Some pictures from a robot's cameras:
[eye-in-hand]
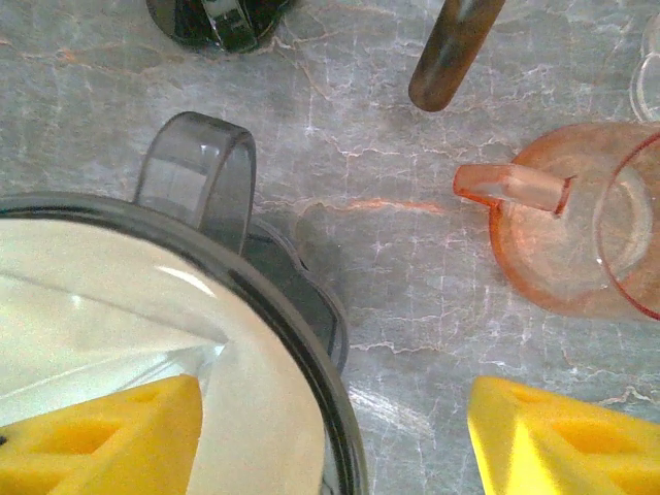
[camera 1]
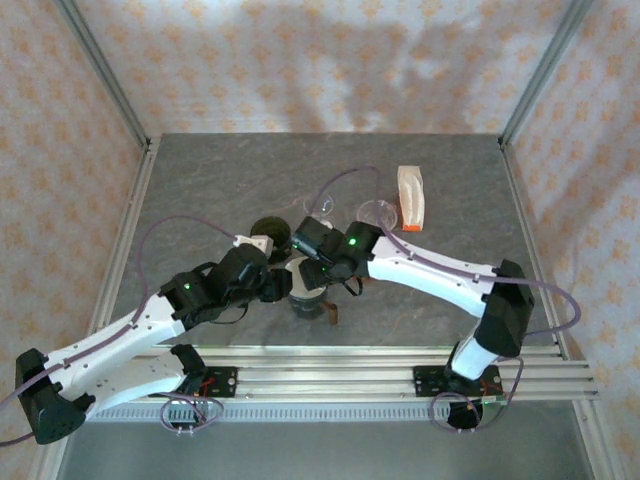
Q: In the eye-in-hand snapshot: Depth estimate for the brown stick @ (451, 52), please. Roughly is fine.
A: Somewhere near 16 cm.
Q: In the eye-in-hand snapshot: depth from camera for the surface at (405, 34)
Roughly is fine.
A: I'd say 23 cm.
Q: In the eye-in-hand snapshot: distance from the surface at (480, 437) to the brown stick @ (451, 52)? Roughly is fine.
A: Close to 14 cm.
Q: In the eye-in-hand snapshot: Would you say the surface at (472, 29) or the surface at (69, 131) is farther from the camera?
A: The farther one is the surface at (69, 131).
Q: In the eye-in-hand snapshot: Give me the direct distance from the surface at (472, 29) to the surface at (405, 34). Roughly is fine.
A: I'd say 8 cm.
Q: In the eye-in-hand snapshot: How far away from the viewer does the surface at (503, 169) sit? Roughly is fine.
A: The depth is 16 cm.
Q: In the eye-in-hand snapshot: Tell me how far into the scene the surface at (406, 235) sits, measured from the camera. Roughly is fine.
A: It's 23 cm away.
